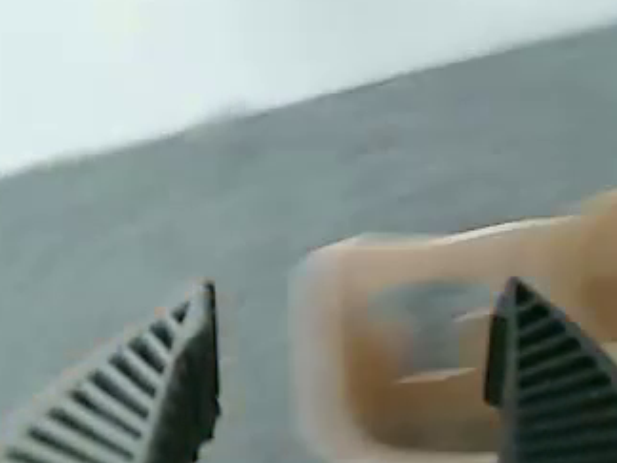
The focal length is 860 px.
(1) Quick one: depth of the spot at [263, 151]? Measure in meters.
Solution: Roughly 0.509 m from the viewpoint.
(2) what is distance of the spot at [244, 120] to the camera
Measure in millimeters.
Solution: 523 mm from the camera.
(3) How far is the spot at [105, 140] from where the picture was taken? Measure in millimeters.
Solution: It's about 568 mm away.
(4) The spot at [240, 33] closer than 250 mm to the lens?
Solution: No.
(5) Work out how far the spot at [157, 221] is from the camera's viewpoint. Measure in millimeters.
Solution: It's roughly 492 mm from the lens.
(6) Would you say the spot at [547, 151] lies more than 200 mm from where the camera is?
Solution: Yes.
